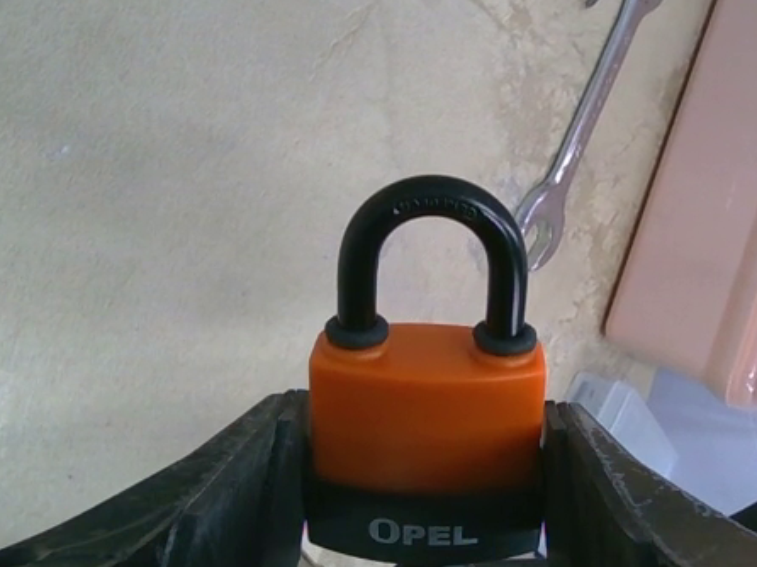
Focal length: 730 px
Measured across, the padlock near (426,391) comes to 4 centimetres.
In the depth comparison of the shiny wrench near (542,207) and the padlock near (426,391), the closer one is the padlock.
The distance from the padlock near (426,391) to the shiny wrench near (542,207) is 32 centimetres.
